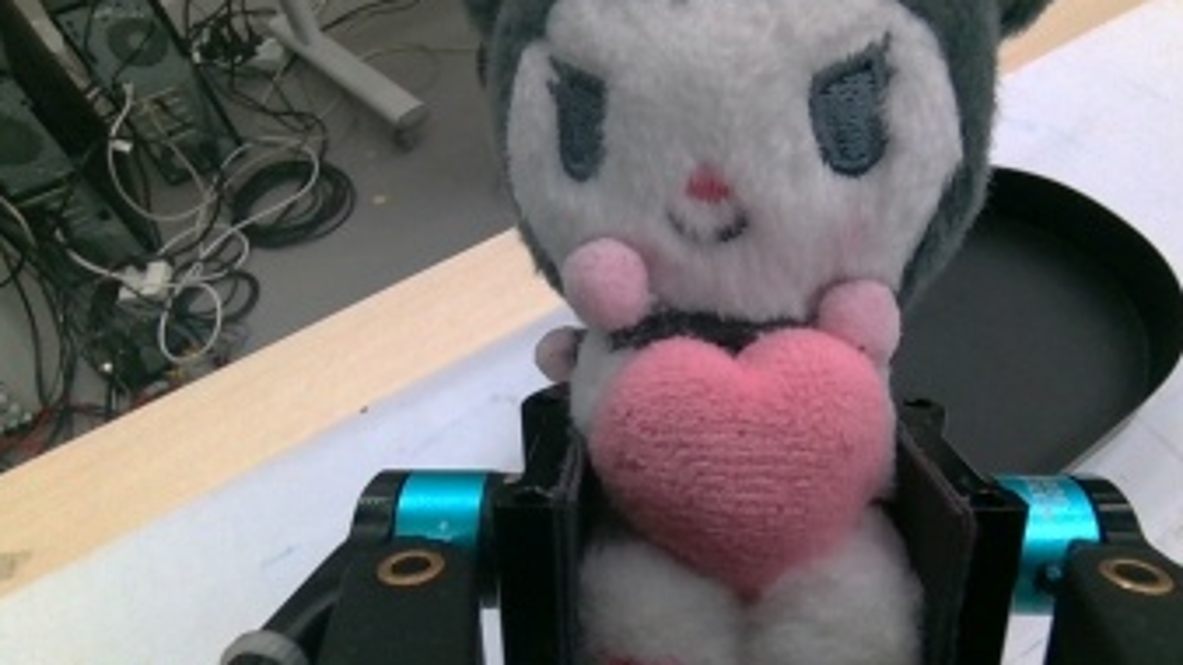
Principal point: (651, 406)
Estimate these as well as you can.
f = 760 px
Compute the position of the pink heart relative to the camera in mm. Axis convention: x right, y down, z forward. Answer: 7, 3, 58
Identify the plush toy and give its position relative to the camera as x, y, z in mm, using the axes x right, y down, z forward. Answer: 8, -22, 60
